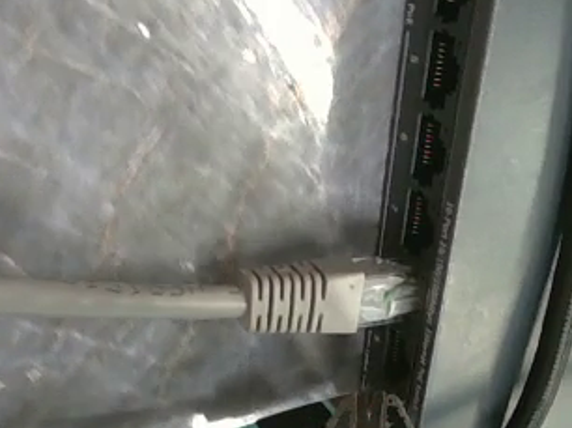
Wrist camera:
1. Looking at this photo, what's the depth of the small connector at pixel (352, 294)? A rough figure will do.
~14 cm
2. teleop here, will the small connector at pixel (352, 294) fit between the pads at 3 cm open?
Yes
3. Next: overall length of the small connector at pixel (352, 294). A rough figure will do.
~3 cm
